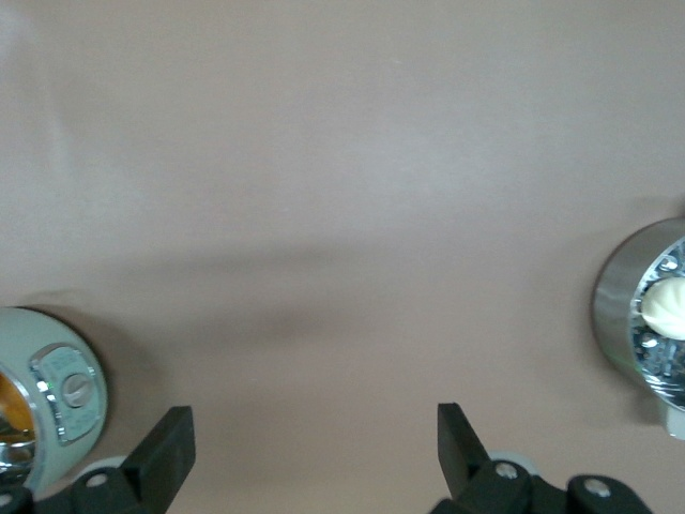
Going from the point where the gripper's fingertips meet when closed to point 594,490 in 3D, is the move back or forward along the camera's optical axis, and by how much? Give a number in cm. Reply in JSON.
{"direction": "back", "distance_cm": 7.0}

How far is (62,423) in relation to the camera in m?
0.48

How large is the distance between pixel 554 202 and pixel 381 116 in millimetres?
250

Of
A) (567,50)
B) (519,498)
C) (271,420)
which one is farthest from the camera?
(271,420)

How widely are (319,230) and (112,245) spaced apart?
285 mm

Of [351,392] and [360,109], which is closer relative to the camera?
[360,109]

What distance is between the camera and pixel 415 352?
0.57 m

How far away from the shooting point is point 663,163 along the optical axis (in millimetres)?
519

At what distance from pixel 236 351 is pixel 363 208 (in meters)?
0.27

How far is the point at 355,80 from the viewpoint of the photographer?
52.0 cm

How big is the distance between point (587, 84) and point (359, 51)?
28.6 centimetres

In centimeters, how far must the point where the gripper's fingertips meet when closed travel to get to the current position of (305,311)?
40.5

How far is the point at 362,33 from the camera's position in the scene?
1.679ft

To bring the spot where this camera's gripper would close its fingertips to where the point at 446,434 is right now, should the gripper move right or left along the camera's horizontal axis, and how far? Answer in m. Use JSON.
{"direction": "right", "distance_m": 0.045}

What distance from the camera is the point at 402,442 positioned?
58.8 cm

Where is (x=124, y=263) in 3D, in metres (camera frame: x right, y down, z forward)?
(-0.304, 0.007, 0.567)

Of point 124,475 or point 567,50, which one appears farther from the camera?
point 567,50

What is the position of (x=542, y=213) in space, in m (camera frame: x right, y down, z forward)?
(0.255, -0.058, 0.534)

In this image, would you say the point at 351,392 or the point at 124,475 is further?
the point at 351,392

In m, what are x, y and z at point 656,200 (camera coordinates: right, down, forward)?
(0.399, -0.074, 0.526)

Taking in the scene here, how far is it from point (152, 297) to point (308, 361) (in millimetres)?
234

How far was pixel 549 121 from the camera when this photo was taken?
51.7cm

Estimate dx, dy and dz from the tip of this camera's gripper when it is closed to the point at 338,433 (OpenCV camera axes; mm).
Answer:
(2, 189, 426)

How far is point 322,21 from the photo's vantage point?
51.2cm

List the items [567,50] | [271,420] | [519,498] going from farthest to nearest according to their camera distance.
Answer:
1. [271,420]
2. [567,50]
3. [519,498]

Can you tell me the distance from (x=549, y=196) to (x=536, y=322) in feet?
0.55

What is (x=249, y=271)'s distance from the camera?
0.56 meters
